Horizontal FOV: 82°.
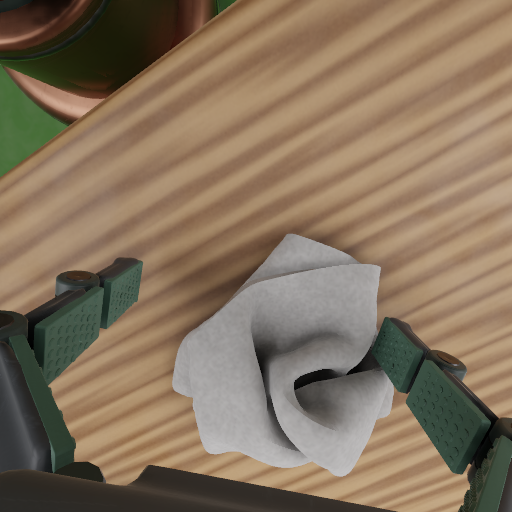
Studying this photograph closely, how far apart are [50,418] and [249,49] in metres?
0.174

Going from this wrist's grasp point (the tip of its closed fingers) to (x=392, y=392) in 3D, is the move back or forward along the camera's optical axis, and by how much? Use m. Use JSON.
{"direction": "forward", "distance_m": 0.033}

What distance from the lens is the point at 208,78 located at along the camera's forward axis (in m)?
0.158

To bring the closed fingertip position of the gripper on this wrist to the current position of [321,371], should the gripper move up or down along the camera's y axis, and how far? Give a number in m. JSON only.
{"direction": "down", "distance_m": 0.036}

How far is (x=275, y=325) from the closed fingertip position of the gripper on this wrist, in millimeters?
13

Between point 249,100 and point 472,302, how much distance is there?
187 mm

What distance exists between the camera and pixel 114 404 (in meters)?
0.216

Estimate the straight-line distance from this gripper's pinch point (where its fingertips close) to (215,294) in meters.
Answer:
0.038

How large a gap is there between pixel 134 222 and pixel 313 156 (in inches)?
4.46

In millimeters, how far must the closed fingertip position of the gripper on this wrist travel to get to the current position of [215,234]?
53

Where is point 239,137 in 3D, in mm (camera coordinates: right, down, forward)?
(-9, -67, 166)

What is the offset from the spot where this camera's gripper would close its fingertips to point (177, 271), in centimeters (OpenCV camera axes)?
(-5.3, -2.0, 2.0)

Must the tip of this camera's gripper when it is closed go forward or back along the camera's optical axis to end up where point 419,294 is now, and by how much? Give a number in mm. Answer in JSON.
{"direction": "forward", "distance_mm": 23}

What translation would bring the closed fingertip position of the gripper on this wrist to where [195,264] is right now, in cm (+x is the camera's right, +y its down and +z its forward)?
(-4.2, -2.4, 1.8)

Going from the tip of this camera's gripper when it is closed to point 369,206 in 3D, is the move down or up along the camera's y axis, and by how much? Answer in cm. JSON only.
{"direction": "up", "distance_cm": 5.9}

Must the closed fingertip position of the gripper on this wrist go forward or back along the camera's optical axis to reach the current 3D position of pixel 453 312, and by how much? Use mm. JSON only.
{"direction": "forward", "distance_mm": 26}

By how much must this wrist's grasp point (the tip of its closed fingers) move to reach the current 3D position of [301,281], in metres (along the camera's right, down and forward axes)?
(0.021, -0.016, -0.010)

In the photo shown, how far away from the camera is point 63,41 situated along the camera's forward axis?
0.410m

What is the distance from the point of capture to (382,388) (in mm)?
158

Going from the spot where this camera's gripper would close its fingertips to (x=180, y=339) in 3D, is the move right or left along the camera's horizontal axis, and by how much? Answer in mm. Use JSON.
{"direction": "left", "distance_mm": 55}
